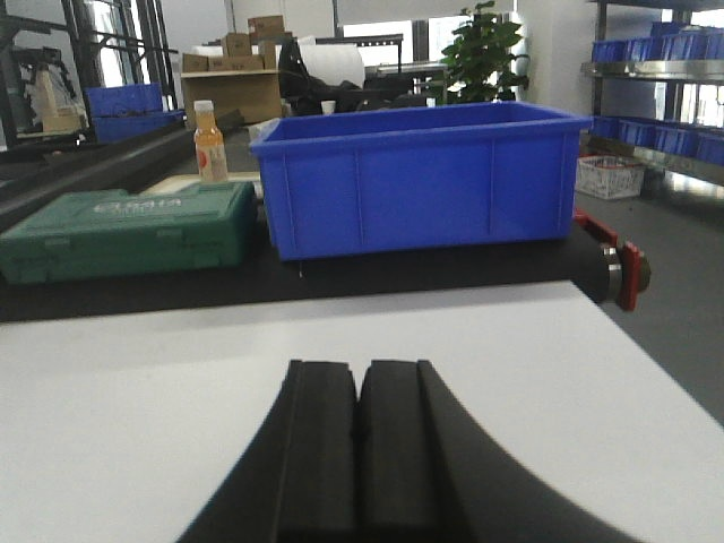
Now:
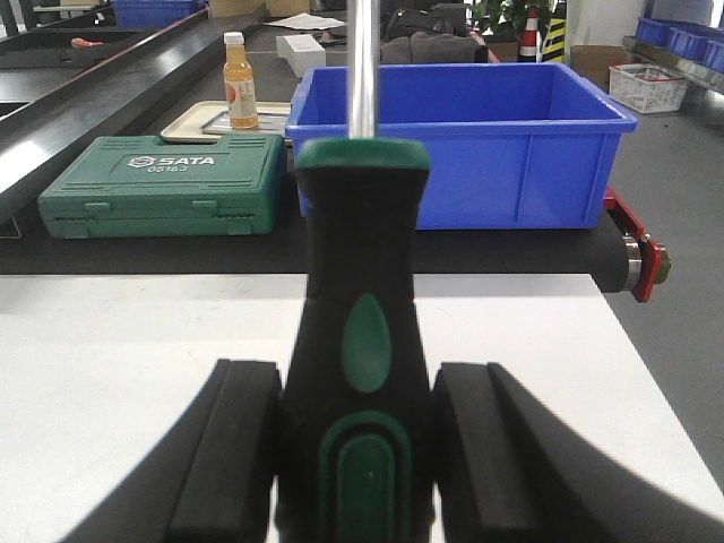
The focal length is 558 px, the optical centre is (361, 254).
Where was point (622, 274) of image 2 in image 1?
[604, 282]
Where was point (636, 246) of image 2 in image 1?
[613, 252]
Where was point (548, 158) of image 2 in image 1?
[512, 166]
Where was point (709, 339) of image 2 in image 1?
[710, 395]
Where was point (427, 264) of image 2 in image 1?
[402, 281]
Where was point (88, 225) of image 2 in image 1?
[47, 266]
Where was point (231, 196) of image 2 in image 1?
[197, 225]
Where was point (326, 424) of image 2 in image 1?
out of view
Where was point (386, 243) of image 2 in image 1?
moved
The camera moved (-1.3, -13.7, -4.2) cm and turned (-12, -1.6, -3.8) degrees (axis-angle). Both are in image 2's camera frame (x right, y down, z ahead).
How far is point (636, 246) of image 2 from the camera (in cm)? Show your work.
Match in image 1: (613, 252)
Lens distortion: small
Without the rotation = (613, 252) rotated by (12, 1.6, 3.8) degrees = (641, 151)
Parallax in y = 151 - 246 = -95 px
Pixels from centre = 151 - 254 = -103 px
Depth = (focal length * move down - pixels from centre * move ahead) / parallax = (558 * (-13.7) - (-103) * (-4.2)) / (-95) = (-7644.6 - 432.6) / (-95) = -8077.2 / (-95) = 85.0 cm
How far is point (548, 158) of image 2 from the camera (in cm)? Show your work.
Match in image 1: (512, 166)
Lens distortion: small
Without the rotation = (512, 166) rotated by (12, 1.6, 3.8) degrees = (548, 51)
Parallax in y = 51 - 158 = -107 px
Pixels from centre = 51 - 254 = -203 px
Depth = (focal length * move down - pixels from centre * move ahead) / parallax = (558 * (-13.7) - (-203) * (-4.2)) / (-107) = (-7644.6 - 852.6) / (-107) = -8497.2 / (-107) = 79.4 cm
